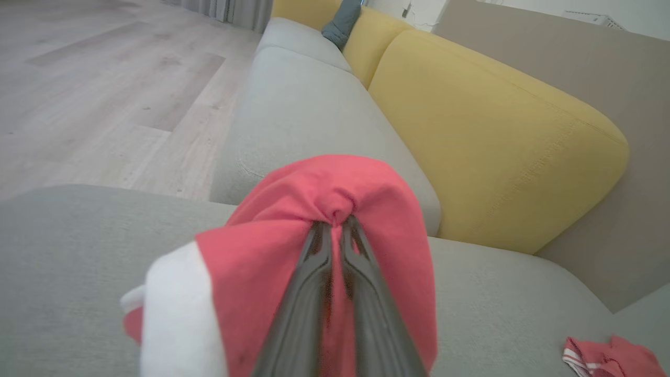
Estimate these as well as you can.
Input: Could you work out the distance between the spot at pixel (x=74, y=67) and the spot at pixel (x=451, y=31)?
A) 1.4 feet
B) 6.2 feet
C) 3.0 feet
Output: B
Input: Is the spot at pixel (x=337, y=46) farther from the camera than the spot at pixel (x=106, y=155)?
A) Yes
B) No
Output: A
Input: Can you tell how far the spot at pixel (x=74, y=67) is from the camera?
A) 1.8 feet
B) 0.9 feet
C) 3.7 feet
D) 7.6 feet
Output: C
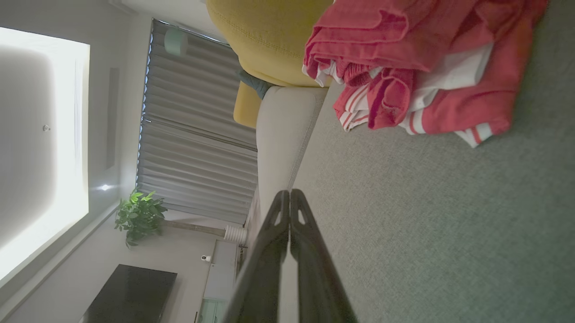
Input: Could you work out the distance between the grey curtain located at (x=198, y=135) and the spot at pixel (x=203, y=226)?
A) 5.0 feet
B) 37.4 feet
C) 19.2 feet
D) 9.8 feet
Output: A
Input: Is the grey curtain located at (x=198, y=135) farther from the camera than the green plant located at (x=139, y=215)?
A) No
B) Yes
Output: B
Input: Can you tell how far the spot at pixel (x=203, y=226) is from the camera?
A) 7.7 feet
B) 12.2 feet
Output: B
